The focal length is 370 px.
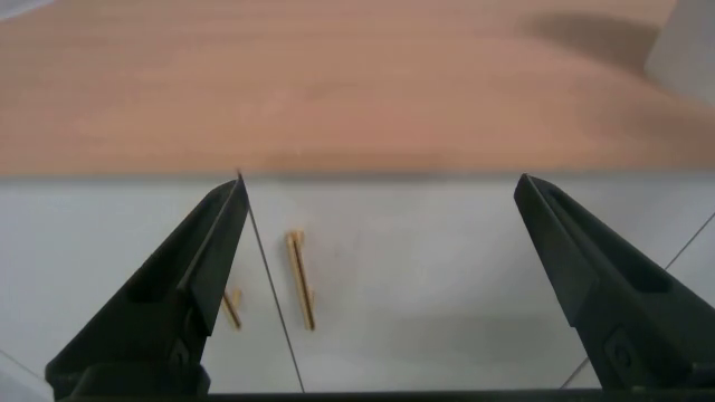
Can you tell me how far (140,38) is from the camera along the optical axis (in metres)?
0.467

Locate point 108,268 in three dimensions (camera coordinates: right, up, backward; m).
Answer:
(-0.241, -0.062, -0.348)

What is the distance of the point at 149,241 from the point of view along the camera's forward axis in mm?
320

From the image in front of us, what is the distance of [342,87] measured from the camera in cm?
33.8

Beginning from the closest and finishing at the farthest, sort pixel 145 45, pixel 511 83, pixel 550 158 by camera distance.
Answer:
pixel 550 158 < pixel 511 83 < pixel 145 45

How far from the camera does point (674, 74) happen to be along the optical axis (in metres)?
0.318

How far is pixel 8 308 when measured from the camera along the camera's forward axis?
0.396m

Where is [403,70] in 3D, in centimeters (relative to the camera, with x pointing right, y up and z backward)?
(4.7, 13.6, -36.8)

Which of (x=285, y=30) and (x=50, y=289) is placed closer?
(x=50, y=289)

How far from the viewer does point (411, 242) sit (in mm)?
324

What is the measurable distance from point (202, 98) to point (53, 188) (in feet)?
0.444

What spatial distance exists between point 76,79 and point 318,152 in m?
0.299

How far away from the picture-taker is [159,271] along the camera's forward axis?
3.38 inches

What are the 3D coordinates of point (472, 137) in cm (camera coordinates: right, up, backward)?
(8.5, 5.0, -26.9)

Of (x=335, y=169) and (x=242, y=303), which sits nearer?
(x=335, y=169)

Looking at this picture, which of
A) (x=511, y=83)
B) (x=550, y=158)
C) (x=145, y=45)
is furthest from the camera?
(x=145, y=45)

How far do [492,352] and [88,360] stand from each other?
0.512 meters

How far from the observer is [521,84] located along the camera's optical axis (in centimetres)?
34.3

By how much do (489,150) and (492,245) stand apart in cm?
10.6

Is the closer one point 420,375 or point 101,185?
point 101,185

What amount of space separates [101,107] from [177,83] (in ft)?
0.230

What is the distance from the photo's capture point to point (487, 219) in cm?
30.2

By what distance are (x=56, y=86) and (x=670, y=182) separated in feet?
1.814
